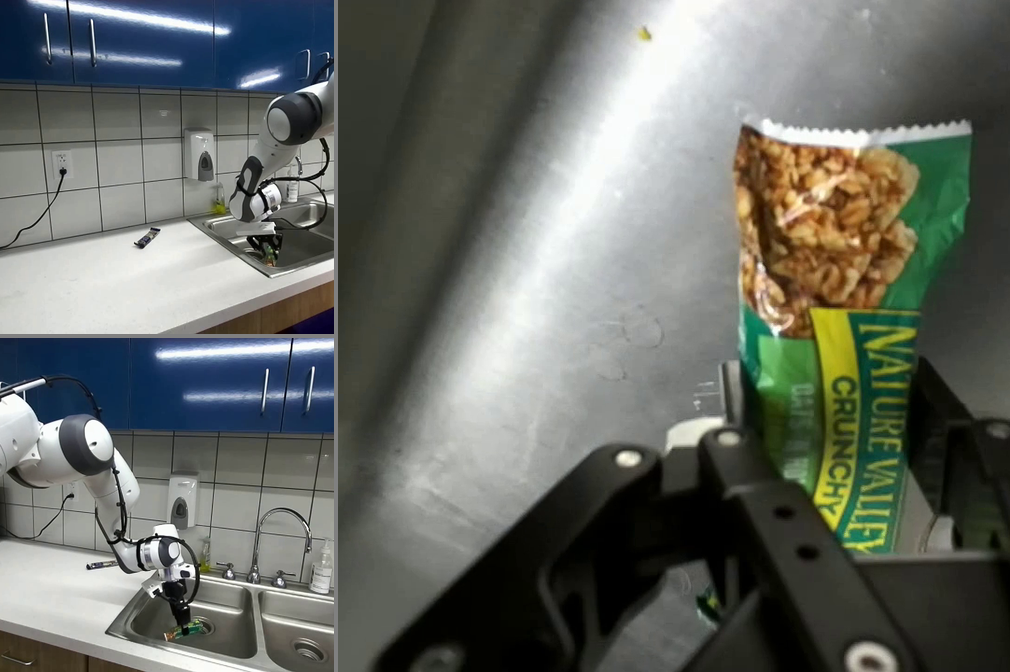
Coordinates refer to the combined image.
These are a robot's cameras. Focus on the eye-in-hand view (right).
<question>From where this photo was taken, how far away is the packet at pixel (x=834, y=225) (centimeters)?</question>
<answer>about 13.2 centimeters</answer>
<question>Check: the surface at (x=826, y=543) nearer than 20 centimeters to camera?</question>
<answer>yes</answer>
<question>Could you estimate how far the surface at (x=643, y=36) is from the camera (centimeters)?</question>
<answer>about 19.3 centimeters</answer>
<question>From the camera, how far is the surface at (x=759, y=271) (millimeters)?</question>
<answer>about 138 millimeters</answer>
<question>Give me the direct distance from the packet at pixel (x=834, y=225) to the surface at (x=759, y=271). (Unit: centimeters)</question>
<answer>about 1.8 centimeters</answer>
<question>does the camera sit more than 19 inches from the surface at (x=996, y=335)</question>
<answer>no</answer>
